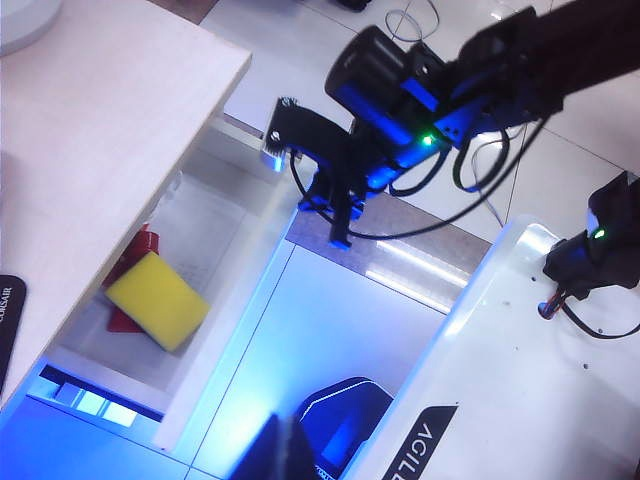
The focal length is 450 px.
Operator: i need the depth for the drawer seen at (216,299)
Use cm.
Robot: 58.2 cm.
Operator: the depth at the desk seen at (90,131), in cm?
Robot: 45.6 cm.
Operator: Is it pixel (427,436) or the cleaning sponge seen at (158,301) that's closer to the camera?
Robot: Pixel (427,436) is the nearer one.
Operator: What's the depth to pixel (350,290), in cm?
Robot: Around 129.0 cm.
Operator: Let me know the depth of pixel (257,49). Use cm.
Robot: Depth: 159.3 cm.
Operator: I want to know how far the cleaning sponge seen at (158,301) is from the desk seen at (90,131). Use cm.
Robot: About 19.2 cm, straight-line.
